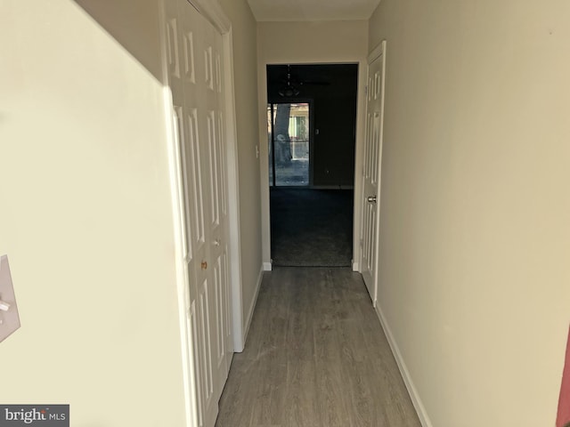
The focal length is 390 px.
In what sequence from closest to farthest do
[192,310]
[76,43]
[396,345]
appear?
[76,43], [192,310], [396,345]

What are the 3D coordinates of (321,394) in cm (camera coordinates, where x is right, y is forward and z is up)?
(21, 225, -103)

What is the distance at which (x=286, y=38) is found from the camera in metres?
3.71

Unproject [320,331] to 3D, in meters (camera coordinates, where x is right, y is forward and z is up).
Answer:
(0.26, 2.94, -0.88)

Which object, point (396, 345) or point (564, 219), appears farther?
point (396, 345)

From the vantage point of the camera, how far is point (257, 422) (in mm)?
2045

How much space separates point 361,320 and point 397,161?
51.0 inches

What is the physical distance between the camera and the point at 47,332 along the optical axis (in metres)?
0.74

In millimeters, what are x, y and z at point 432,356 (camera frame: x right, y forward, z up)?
(709, 1899, -688)

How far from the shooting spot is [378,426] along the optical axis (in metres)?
2.02

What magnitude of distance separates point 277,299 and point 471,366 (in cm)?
216

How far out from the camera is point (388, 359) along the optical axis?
8.46 feet

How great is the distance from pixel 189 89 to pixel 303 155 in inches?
301

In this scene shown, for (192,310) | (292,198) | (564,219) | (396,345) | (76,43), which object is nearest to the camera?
(76,43)

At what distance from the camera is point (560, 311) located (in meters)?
0.96

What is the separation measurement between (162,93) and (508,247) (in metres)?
1.17

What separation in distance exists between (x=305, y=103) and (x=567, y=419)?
8.26 meters

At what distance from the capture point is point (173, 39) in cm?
138

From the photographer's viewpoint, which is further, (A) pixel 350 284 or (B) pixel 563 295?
(A) pixel 350 284

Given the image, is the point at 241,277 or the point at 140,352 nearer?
the point at 140,352

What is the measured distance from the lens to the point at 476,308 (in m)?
1.42

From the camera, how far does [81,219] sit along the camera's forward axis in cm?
83

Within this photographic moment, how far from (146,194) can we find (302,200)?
22.3ft
